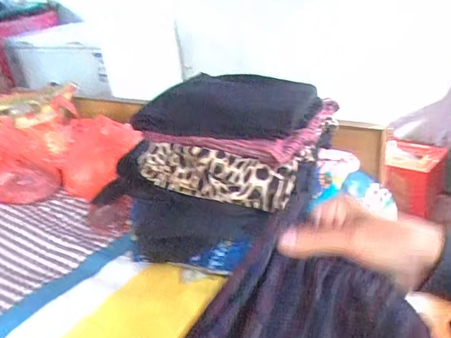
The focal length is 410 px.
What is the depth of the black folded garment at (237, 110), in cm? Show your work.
Edge pixels: (143, 106), (317, 111)
Physical span ≈ 32.6 cm
Span in the image = √((317 - 143)² + (111 - 106)²) = 174 px
Depth = focal length × physical span / span in the image = 410 × 32.6 / 174 = 76.8 cm
